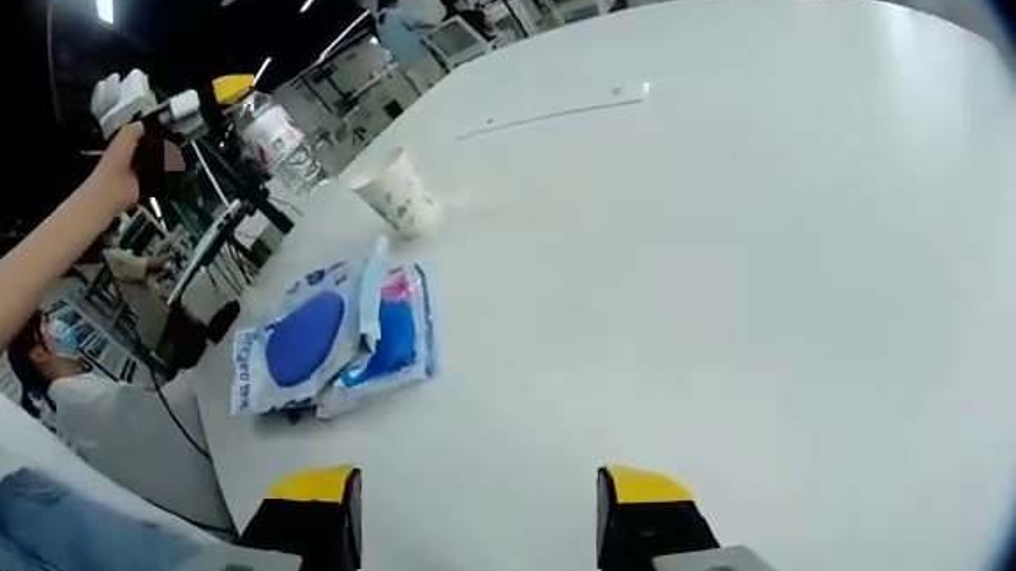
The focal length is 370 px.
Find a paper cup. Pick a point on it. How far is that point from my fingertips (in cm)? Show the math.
Where the fingertips would meet: at (500, 457), depth ≈ 12.8 cm
Paper cup: at (397, 191), depth ≈ 34.6 cm
Forward = object depth - fingertip depth = 34.6 - 12.8 = 21.8 cm
Right of the fingertips ≈ -8.1 cm
Down from the fingertips ≈ -16.6 cm
Total distance = √(forward² + right² + down²) = √(21.8² + (-8.1)² + (-16.6)²) = 28.6 cm
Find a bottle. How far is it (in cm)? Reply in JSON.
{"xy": [272, 136], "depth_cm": 32.1}
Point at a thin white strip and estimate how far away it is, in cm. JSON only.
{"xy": [549, 113], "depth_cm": 41.3}
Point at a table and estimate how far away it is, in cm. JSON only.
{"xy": [734, 245], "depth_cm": 17.4}
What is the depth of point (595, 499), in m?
0.14
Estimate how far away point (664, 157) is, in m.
0.25
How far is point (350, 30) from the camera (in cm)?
426.0
